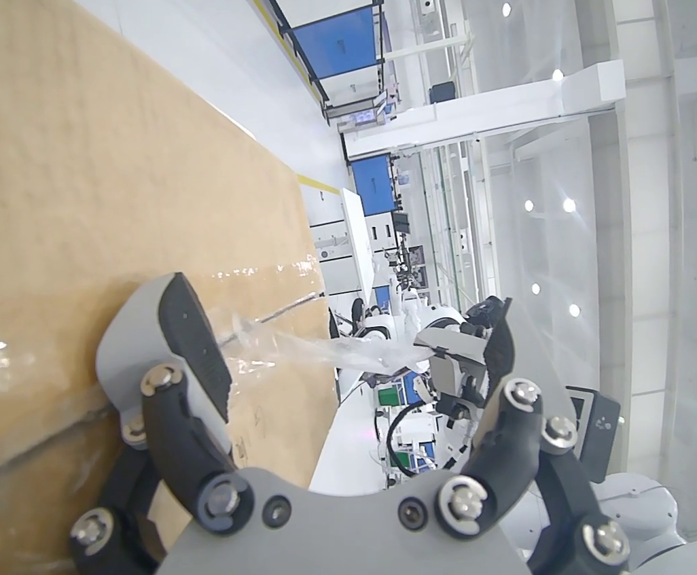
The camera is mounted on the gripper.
**Pixel (27, 115) or pixel (235, 75), farther from camera? Tell me briefly.**
Pixel (235, 75).

**Checking: how far is pixel (182, 68) from my camera right now? Tell me briefly.**
Maybe 5.0 feet.

**what depth is pixel (182, 242) at
Tell me briefly.**
About 0.4 feet.

**Pixel (380, 327) is how far from pixel (238, 225)? Tell me briefly.**
They're about 6.3 feet apart.

**Range to pixel (380, 327)? Tell me briefly.**
Looks like 6.7 feet.

